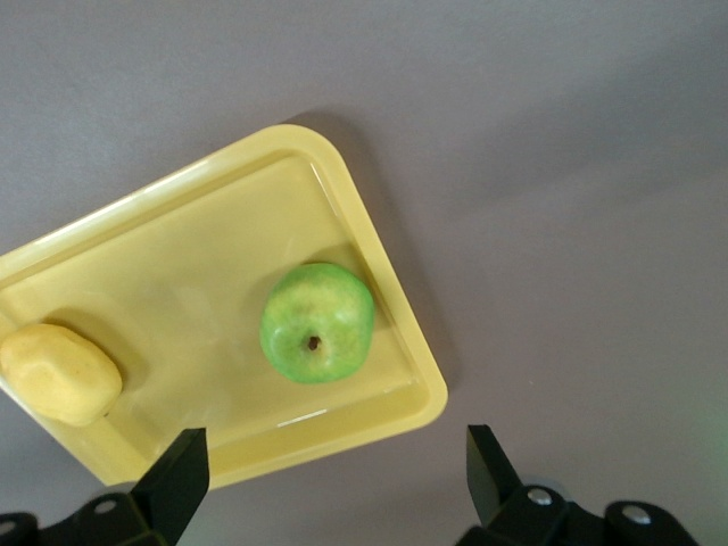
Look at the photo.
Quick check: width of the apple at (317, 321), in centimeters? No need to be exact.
7
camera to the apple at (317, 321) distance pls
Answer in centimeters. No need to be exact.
27
